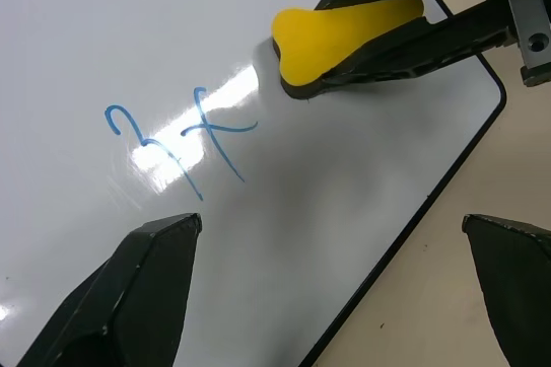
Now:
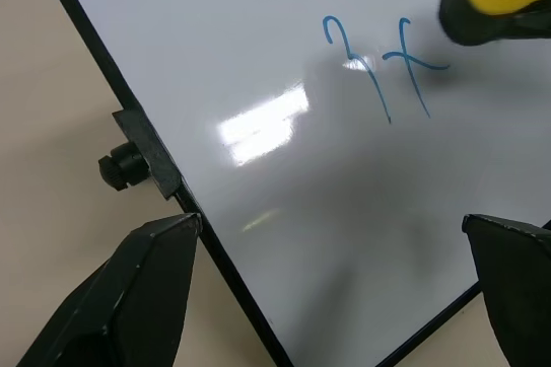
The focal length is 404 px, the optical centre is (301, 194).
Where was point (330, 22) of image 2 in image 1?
[114, 112]
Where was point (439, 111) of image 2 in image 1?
[254, 172]
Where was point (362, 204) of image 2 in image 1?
hidden
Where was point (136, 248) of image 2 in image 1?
on the gripper
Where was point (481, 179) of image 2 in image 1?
[311, 229]
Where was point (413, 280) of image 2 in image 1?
[257, 350]
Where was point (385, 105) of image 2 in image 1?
[193, 183]
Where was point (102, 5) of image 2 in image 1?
out of view
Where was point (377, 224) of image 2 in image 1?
[207, 307]
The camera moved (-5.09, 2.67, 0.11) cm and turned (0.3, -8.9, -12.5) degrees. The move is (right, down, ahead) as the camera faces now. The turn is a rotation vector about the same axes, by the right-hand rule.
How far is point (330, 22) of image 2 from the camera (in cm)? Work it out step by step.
Match in image 1: (114, 112)
Lens distortion: small
With the camera's turn undone = (114, 112) rotated by (-0.3, 8.9, 12.5) degrees = (206, 89)
Parallax in x = 206 - 330 = -124 px
Pixels from centre = 206 - 301 = -95 px
Depth = (focal length * move right - pixels from centre * move ahead) / parallax = (404 * (-5.09) - (-95) * 0.11) / (-124) = (-2056.36 - (-10.45)) / (-124) = -2045.91 / (-124) = 16.5 cm
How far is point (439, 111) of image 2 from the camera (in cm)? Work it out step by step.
Match in image 1: (254, 172)
Lens distortion: small
With the camera's turn undone = (254, 172) rotated by (-0.3, 8.9, 12.5) degrees = (322, 171)
Parallax in x = 322 - 439 = -117 px
Pixels from centre = 322 - 301 = 21 px
Depth = (focal length * move right - pixels from centre * move ahead) / parallax = (404 * (-5.09) - 21 * 0.11) / (-117) = (-2056.36 - 2.31) / (-117) = -2058.67 / (-117) = 17.6 cm
